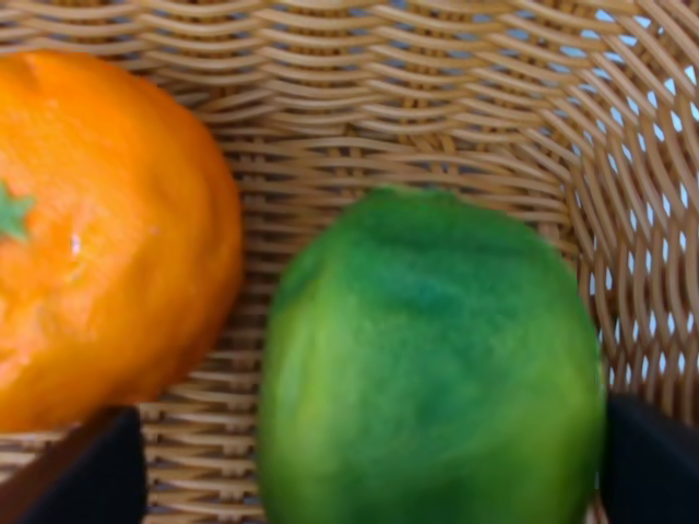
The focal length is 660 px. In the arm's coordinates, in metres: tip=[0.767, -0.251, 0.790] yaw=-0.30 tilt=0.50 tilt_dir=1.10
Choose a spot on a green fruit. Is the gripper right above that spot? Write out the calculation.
Green fruit: pixel (387, 431)
Spot straight below the gripper: (374, 435)
Error right in the picture ~ 0.000 m
Error up in the picture ~ 0.003 m
Picture right, in the arm's axes = (cos(yaw), sin(yaw)) = (cos(-0.30), sin(-0.30)) = (0.955, -0.296)
Picture up, in the arm's axes = (-sin(yaw), cos(yaw)) = (0.296, 0.955)
Move = error right * picture right + error up * picture up = 0.000 * (0.955, -0.296) + 0.003 * (0.296, 0.955) = (0.001, 0.003) m
Target = tip + move = (0.767, -0.251) + (0.001, 0.003) = (0.768, -0.248) m
Distance to move = sqrt(0.001**2 + 0.003**2) = 0.003 m
Lined up (within 0.02 m)? 0.003 < 0.02, so yes
